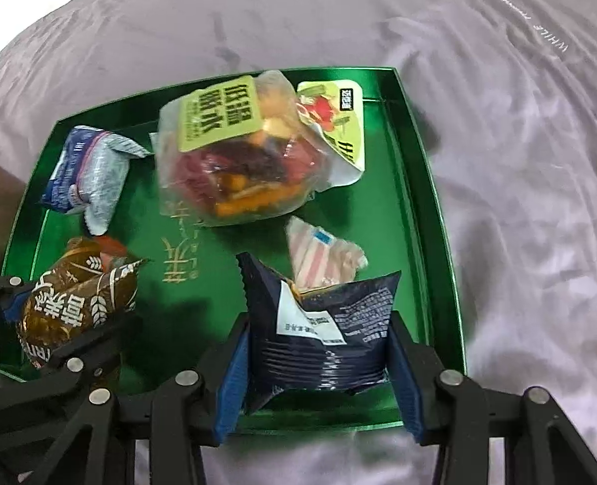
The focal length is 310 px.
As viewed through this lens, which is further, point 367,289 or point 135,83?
point 135,83

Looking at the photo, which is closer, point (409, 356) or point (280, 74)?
point (409, 356)

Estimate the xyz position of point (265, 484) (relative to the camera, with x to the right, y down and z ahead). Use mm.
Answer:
(-18, 111, 109)

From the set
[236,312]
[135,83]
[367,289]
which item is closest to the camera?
[367,289]

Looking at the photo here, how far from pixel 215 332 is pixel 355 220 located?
10.0cm

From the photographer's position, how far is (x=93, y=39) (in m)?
0.29

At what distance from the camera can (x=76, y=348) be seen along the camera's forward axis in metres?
0.09

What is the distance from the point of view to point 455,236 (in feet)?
0.51

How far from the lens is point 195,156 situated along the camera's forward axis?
0.423 ft

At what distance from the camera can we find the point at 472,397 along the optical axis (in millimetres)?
62

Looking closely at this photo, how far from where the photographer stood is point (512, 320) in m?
0.13

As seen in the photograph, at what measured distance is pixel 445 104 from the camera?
0.19 meters

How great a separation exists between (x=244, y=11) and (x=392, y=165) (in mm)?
252

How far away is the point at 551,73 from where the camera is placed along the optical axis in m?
0.21

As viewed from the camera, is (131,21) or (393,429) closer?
(393,429)

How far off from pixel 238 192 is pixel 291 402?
0.11 m

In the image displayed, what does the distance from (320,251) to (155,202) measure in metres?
0.12

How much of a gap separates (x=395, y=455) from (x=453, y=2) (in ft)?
1.58

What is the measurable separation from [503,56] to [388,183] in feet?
0.71

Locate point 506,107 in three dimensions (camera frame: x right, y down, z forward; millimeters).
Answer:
(170, -112, 193)

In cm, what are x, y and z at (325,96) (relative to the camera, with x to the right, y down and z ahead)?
(1.5, -8.6, 16.7)

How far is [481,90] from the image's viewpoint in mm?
197

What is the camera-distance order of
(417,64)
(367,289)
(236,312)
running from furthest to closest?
(417,64) → (236,312) → (367,289)
